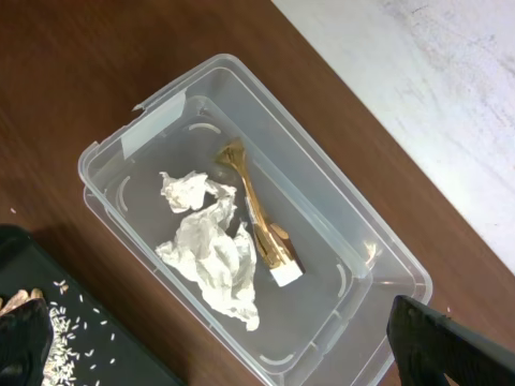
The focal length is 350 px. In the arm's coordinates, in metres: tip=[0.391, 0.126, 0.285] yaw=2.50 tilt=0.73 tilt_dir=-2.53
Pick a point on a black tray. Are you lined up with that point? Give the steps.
Black tray: pixel (1, 266)
Where the gripper would land if lowered vertically: (149, 286)
Offset right in the image ≈ -0.142 m
Offset up in the image ≈ 0.018 m
Image right, in the arm's axes = (cos(yaw), sin(yaw)) = (cos(2.50), sin(2.50)) = (-0.801, 0.598)
Image up, in the arm's axes = (-sin(yaw), cos(yaw)) = (-0.598, -0.801)
Move = offset right × image right + offset up × image up = -0.142 × (-0.801, 0.598) + 0.018 × (-0.598, -0.801) = (0.103, -0.099) m
Target = tip + move = (0.391, 0.126) + (0.103, -0.099) = (0.494, 0.027) m
Distance to move = √(0.103² + (-0.099)²) = 0.143 m
Lined up (within 0.02 m)? 0.143 ≥ 0.02, so no
